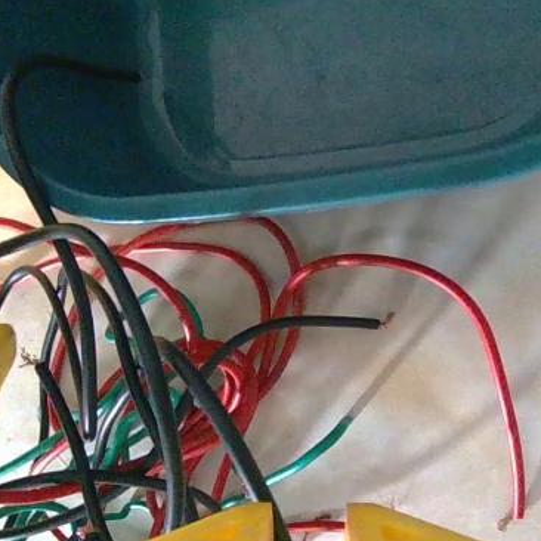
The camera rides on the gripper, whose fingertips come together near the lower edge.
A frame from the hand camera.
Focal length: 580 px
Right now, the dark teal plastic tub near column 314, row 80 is thirteen centimetres from the gripper tips.
